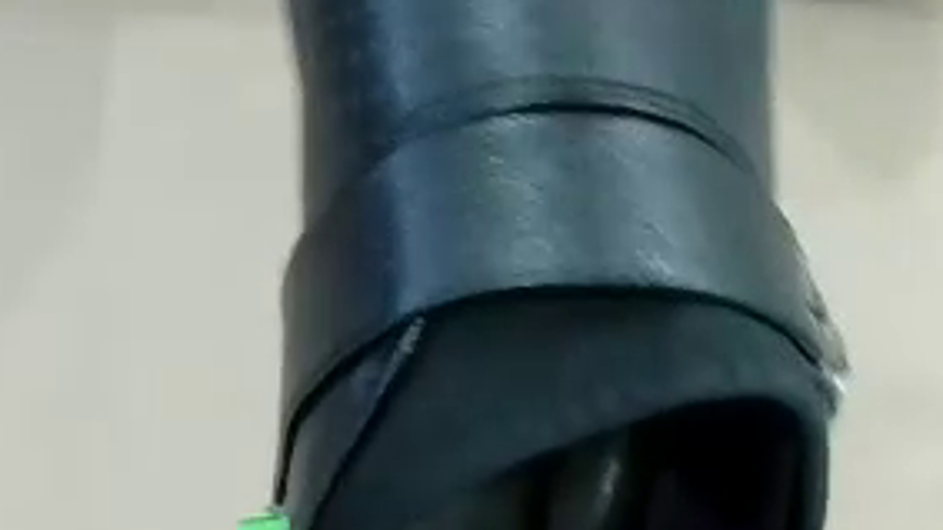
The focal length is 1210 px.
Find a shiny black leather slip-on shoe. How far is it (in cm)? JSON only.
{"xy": [561, 348], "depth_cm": 11.9}
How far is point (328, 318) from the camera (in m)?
0.129
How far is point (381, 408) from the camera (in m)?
0.121
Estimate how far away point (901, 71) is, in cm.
43.0
